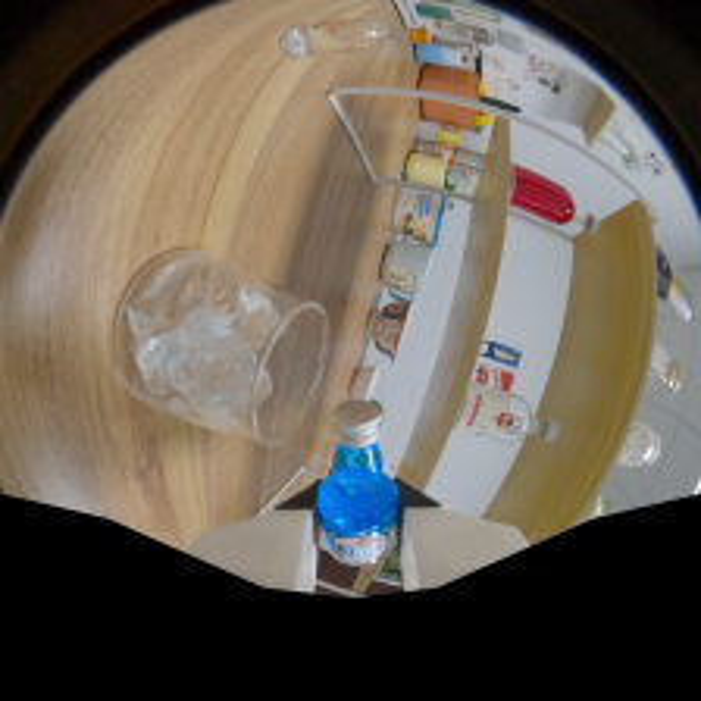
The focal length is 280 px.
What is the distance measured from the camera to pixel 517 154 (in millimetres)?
859

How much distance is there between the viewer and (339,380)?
1.693 ft

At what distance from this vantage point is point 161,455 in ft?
0.427

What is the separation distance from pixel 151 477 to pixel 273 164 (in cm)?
22.2

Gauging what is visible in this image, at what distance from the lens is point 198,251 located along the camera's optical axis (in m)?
0.114

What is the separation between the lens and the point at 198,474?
0.561ft

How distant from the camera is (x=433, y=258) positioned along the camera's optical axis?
6.125 feet

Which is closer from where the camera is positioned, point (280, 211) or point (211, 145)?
point (211, 145)

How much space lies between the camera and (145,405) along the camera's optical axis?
11.5cm

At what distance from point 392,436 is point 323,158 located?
6.911ft

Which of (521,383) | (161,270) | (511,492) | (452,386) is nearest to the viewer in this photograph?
(161,270)

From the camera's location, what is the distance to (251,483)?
0.869ft

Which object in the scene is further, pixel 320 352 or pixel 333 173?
pixel 333 173

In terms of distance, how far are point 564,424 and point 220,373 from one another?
1.090 feet

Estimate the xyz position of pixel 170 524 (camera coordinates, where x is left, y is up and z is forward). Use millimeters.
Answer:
(136, -130, 139)

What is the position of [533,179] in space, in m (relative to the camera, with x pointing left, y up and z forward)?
(-0.141, 0.133, 0.140)

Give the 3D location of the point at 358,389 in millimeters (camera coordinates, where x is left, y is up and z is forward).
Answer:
(-18, -86, 624)

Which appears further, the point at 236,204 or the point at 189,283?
the point at 236,204

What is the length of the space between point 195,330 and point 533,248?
7.432ft

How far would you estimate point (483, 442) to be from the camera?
75.21 inches

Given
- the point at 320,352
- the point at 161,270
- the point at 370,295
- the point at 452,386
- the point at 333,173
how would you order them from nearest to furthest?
the point at 161,270
the point at 320,352
the point at 452,386
the point at 333,173
the point at 370,295

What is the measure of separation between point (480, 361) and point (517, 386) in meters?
0.380

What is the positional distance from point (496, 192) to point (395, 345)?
1.376 feet
